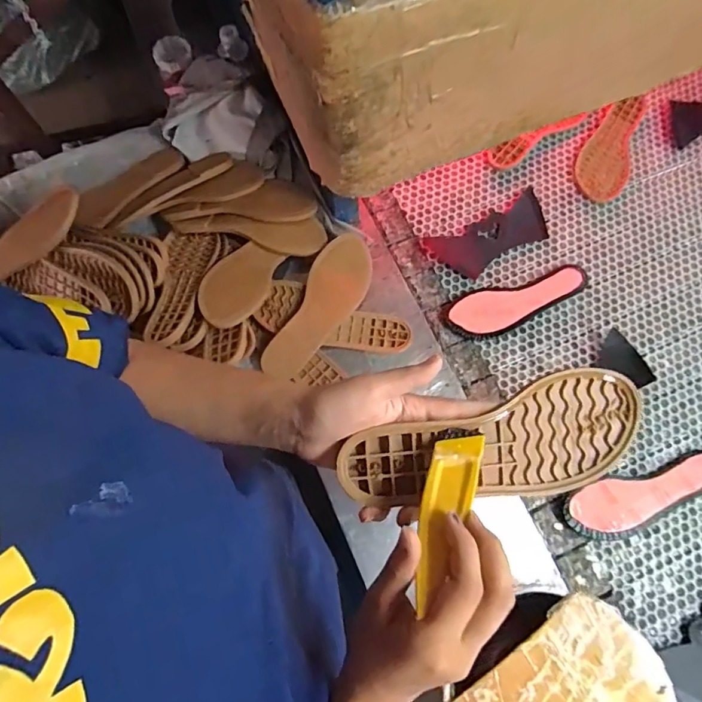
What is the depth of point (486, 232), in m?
0.775
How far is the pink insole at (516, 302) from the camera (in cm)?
74.2
